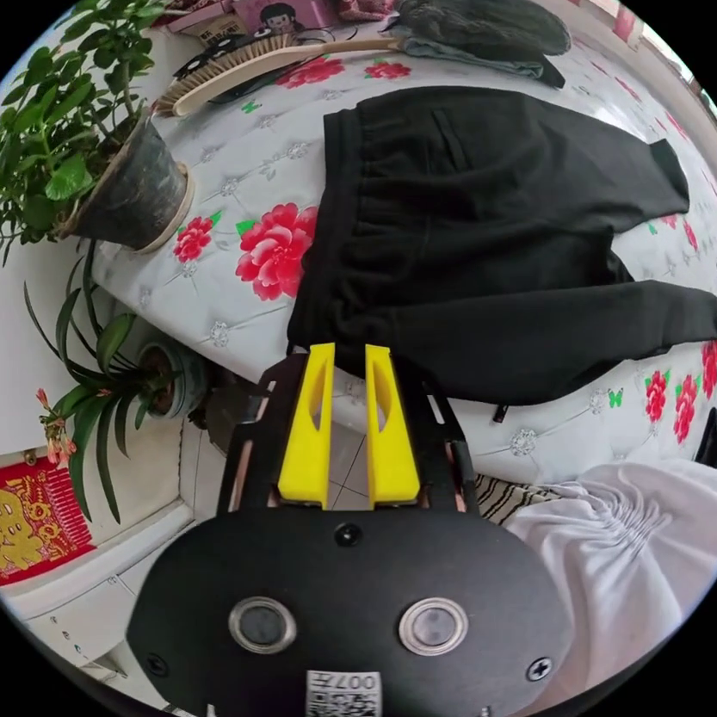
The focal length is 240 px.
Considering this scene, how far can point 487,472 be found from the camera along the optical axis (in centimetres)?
25.0

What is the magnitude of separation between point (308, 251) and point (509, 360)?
0.806ft

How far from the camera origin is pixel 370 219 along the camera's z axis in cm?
24.2

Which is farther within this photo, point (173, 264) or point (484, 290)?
point (173, 264)

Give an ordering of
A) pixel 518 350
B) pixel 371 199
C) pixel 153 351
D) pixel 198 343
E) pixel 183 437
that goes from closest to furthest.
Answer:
pixel 518 350 < pixel 371 199 < pixel 198 343 < pixel 153 351 < pixel 183 437

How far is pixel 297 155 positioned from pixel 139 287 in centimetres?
35.2

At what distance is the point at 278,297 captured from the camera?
10.70 inches

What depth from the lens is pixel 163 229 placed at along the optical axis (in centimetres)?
27.7

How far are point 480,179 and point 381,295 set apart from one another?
191mm

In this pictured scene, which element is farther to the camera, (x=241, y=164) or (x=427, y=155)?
(x=241, y=164)

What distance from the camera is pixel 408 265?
0.747 ft

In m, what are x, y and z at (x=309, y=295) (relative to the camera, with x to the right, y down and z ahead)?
(-0.052, -0.067, 0.249)

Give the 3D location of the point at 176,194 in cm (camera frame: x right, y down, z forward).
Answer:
(-28.6, -25.4, 25.8)

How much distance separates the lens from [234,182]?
0.288 metres

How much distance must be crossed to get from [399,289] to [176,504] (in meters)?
2.369

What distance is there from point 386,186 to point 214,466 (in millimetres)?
1792

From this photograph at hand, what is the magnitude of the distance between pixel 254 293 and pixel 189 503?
7.092 feet

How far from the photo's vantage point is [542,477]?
23.0 cm

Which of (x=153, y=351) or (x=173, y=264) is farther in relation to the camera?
(x=153, y=351)

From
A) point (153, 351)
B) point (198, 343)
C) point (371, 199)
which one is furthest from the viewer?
point (153, 351)

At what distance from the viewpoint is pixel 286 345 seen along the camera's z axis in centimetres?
27.1

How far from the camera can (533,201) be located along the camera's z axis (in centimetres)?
21.3

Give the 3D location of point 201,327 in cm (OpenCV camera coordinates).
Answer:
(-21.5, -4.1, 29.1)
